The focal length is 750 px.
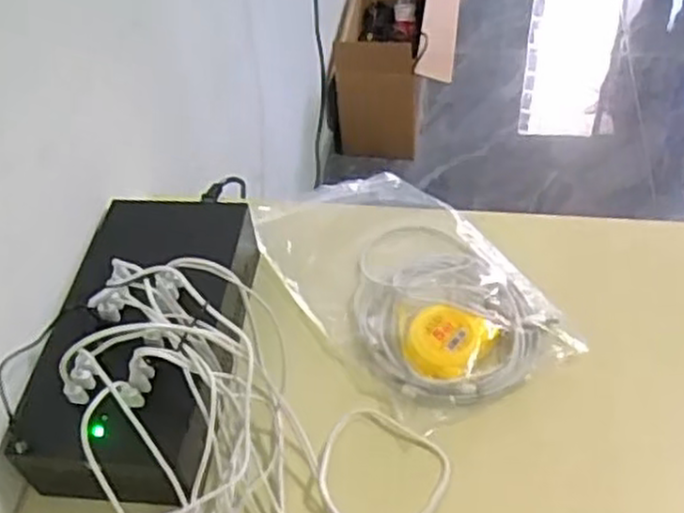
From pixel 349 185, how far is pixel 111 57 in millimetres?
598

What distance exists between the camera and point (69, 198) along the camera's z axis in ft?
4.25

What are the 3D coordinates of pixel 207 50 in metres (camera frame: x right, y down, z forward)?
(-0.233, -0.356, 1.294)

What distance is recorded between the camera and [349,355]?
671mm

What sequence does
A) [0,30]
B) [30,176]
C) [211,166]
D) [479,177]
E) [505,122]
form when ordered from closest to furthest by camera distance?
[0,30]
[30,176]
[211,166]
[479,177]
[505,122]

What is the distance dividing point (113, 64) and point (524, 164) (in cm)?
98.2

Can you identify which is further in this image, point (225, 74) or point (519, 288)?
point (225, 74)

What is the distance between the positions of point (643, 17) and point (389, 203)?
74.45 inches

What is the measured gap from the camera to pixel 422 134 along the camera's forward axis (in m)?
1.93

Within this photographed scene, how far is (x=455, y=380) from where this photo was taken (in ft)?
2.09

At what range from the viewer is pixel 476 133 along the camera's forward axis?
2021 mm

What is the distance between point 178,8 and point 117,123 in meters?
0.22

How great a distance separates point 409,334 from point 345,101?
3.909 feet

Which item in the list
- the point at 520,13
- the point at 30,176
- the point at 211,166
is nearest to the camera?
the point at 30,176

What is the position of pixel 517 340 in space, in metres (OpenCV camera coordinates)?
(0.157, 0.075, 0.671)

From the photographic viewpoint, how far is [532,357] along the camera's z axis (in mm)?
667

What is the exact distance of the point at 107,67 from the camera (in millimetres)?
1238

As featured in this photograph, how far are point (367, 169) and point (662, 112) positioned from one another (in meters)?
0.77

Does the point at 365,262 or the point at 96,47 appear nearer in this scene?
the point at 365,262

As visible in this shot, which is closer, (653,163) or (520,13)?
(653,163)

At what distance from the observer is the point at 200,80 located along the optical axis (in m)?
1.32

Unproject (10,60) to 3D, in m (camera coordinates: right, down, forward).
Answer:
(-0.515, -0.305, 1.164)

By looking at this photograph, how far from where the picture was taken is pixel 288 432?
25.13 inches
